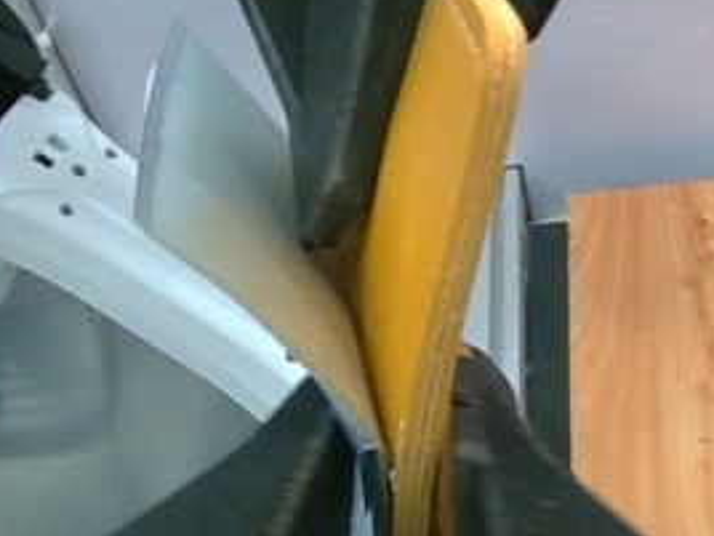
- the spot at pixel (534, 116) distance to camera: 30.7in
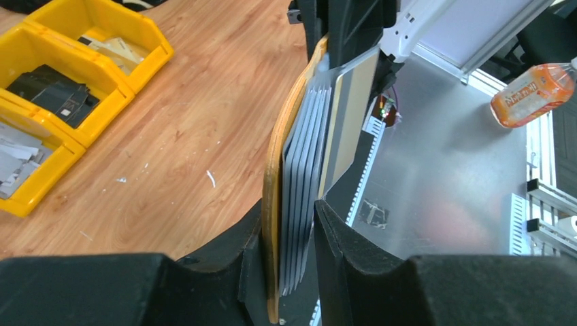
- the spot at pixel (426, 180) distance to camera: 24.5in
